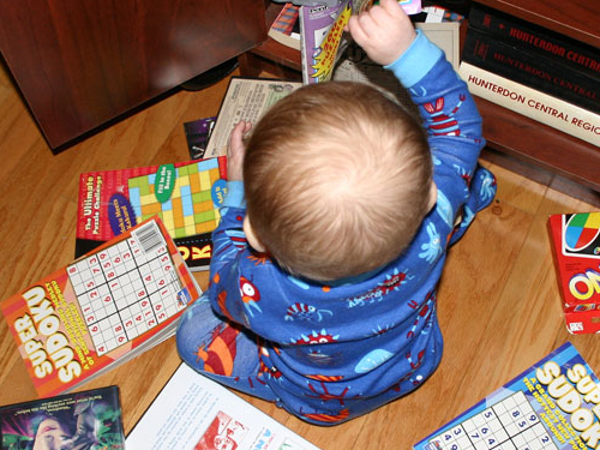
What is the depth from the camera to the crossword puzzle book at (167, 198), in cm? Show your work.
Opposite edges: (77, 213), (219, 213)
True span parallel to the image plane ≈ 23.1 cm
Span in pixels = 219 - 77 = 142 px
Focal length ≈ 710 px
Depth = focal length * true span / span in pixels = 710 * 23.1 / 142 = 115.5 cm
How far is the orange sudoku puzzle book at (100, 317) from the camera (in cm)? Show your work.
Opposite edges: (19, 354), (185, 261)
True span parallel to the image plane ≈ 28.3 cm
Span in pixels = sqrt((185 - 19)^2 + (354 - 261)^2) = 190 px
Depth = focal length * true span / span in pixels = 710 * 28.3 / 190 = 105.8 cm
